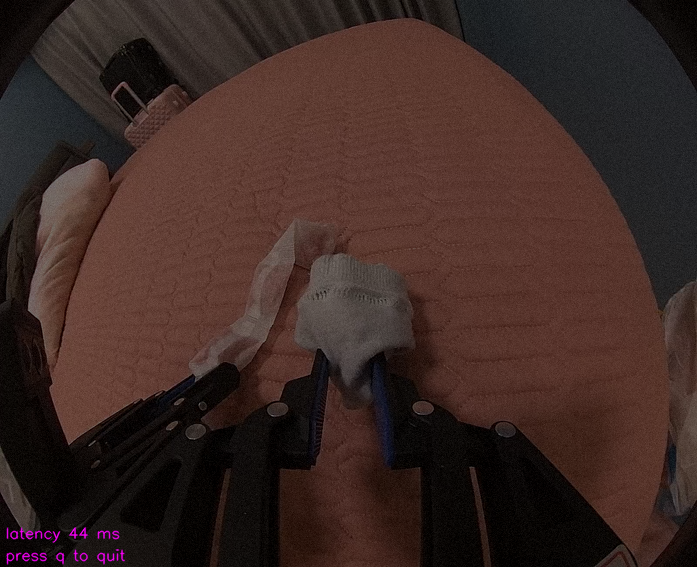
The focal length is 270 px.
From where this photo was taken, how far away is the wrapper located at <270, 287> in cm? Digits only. 17.5
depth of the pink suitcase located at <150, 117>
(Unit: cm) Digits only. 97.1
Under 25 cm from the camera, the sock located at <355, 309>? yes
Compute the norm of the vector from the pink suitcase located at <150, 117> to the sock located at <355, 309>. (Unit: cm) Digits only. 173.3
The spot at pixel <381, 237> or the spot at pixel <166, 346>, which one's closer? spot at pixel <381, 237>
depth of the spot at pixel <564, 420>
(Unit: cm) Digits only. 9.7
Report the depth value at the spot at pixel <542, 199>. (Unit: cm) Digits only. 14.9
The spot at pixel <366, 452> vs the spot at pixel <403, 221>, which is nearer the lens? spot at pixel <366, 452>
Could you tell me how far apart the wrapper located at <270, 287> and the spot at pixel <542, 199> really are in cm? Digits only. 20.2
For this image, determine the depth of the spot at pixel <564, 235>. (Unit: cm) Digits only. 13.4
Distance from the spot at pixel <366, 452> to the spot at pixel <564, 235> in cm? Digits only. 18.3
